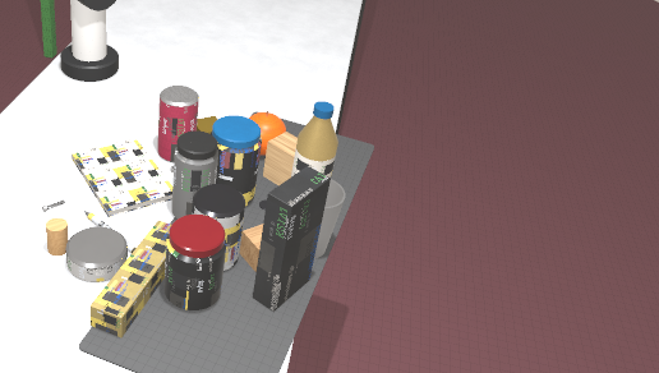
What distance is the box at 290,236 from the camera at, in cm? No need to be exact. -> 92
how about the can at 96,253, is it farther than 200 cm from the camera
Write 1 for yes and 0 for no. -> 0
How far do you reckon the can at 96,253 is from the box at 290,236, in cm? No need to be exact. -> 28
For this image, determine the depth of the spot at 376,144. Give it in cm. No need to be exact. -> 258
